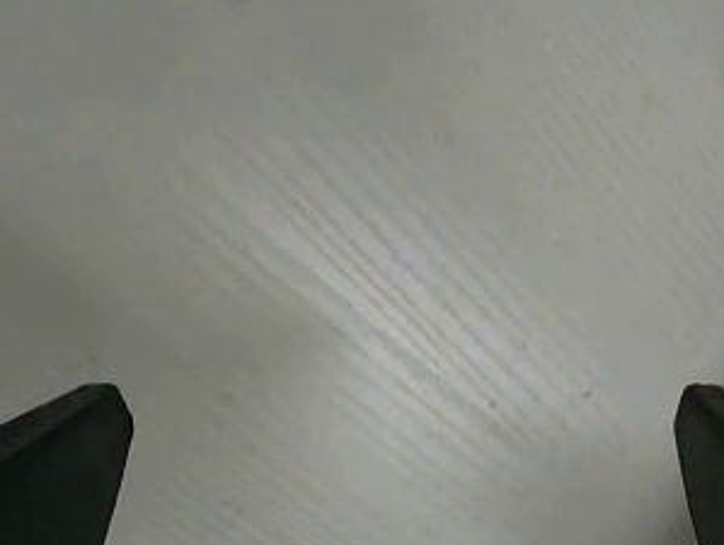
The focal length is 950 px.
Can you tell me which is farther away, the surface at x=705, y=95 or the surface at x=349, y=132? Use a full sentence. Depth comparison of the surface at x=705, y=95 and the surface at x=349, y=132: the farther is the surface at x=705, y=95.
What's the distance from my viewpoint to the surface at x=303, y=1? Use a full sentence. In this image, the depth of the surface at x=303, y=1 is roughly 0.213 metres.
Please tell me the depth of the surface at x=456, y=146 as seen from the camera. Use a full sentence. The camera sees the surface at x=456, y=146 at a depth of 0.228 metres.
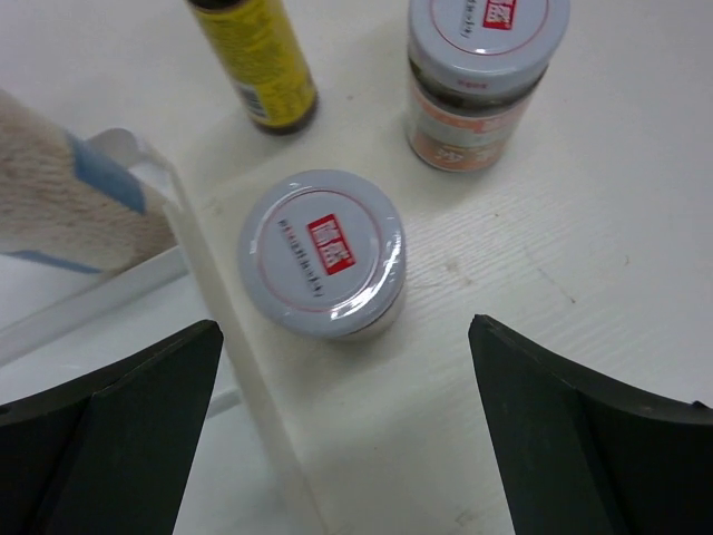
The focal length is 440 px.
Can you tell me which is farther away, the surface at x=237, y=17 or the surface at x=248, y=415? Use a full sentence. Depth comparison of the surface at x=237, y=17 and the surface at x=248, y=415: the farther is the surface at x=248, y=415.
What's the distance from my viewpoint to the surface at x=206, y=76? Use a full sentence. In this image, the depth of the surface at x=206, y=76 is roughly 0.283 metres.
Please tell me the depth of the surface at x=187, y=368 as seen from the camera. Use a full sentence. The camera sees the surface at x=187, y=368 at a depth of 0.120 metres.
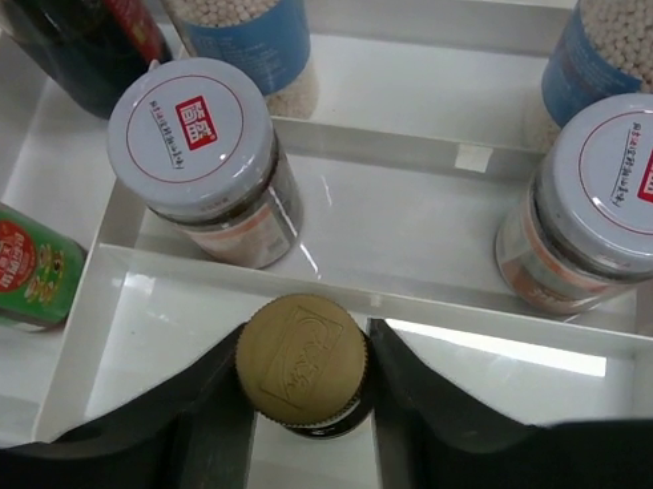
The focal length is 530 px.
Can you tell me which is farther away, the surface at x=73, y=437 or the surface at x=228, y=44? Use a full sentence. Depth comparison of the surface at x=73, y=437 and the surface at x=228, y=44: the farther is the surface at x=228, y=44.
What's the distance from my viewpoint to the surface at x=298, y=382? Use a full sentence. In this image, the depth of the surface at x=298, y=382 is roughly 0.105 metres.
Please tell me the depth of the surface at x=12, y=97 as seen from the camera. Use a full sentence. The camera sees the surface at x=12, y=97 at a depth of 0.304 metres.
